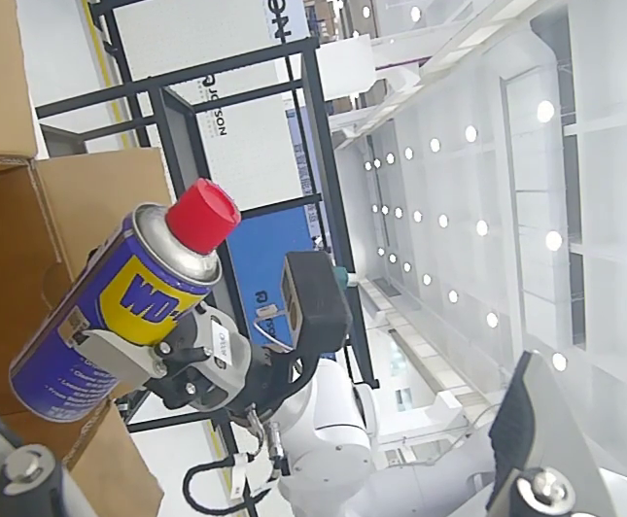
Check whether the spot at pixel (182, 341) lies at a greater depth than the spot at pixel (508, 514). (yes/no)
Yes.

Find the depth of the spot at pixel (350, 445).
About 0.38 metres from the camera.

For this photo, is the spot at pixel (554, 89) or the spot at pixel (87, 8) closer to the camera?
The spot at pixel (87, 8) sits closer.

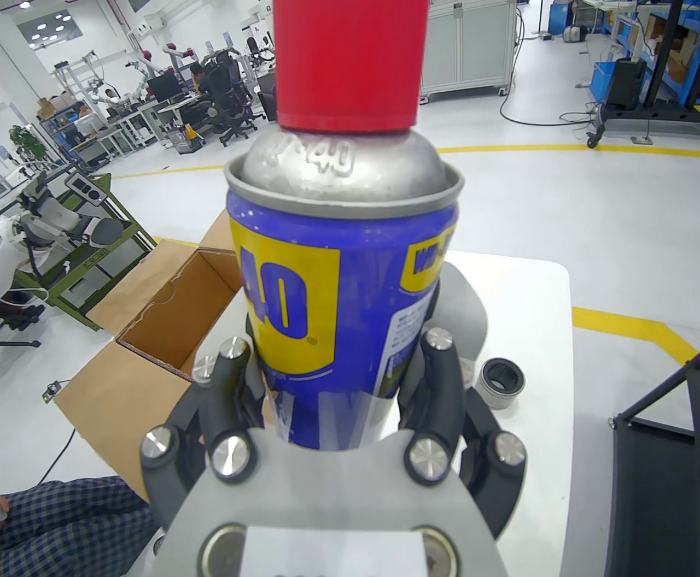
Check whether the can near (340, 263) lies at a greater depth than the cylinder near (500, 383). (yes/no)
No.

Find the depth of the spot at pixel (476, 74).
About 2.70 metres from the camera.

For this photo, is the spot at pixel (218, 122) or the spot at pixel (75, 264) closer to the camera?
The spot at pixel (75, 264) sits closer.

